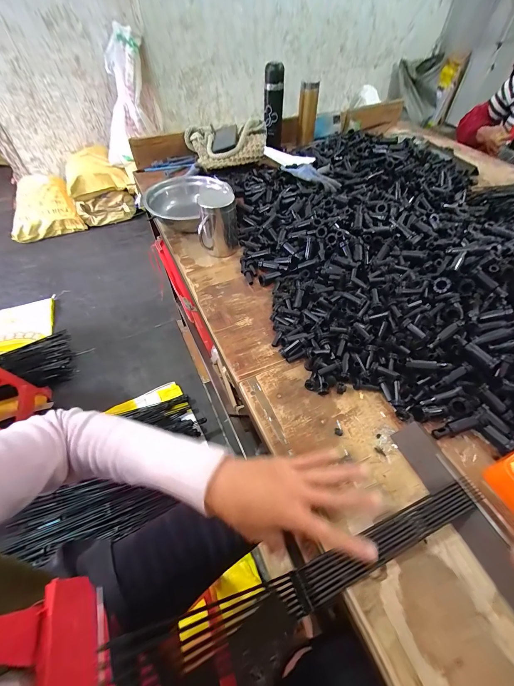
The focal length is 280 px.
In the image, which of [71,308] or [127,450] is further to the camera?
[71,308]

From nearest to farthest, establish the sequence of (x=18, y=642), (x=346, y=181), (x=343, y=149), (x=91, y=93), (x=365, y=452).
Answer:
(x=18, y=642) < (x=365, y=452) < (x=346, y=181) < (x=343, y=149) < (x=91, y=93)

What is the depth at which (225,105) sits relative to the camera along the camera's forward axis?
214.1 centimetres

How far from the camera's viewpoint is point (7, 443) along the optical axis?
288mm

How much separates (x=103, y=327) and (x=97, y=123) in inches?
66.13

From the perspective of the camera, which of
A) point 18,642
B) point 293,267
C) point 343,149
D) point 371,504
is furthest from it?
point 343,149

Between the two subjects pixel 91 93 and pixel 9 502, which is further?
pixel 91 93

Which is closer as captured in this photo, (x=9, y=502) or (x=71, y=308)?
(x=9, y=502)

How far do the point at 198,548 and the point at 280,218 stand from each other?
0.686 metres

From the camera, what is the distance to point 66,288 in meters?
1.639

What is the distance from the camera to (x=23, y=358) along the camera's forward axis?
4.191ft

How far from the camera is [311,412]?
1.377 feet

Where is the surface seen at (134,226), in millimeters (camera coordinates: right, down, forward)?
(-866, -822, 1982)

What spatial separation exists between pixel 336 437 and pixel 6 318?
5.810 feet

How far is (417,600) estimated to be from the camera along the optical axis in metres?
0.295

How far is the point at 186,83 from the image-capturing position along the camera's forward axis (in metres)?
1.882

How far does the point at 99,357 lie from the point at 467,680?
146.5cm

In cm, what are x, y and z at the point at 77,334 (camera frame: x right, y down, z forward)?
(-92.5, -4.6, 145.4)

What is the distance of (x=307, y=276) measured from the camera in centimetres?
57.5

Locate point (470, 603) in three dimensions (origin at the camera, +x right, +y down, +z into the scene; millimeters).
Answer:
(220, 269, 290)

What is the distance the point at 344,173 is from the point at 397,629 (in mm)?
946

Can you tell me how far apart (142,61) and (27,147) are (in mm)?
964

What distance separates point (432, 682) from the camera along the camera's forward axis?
0.257 m
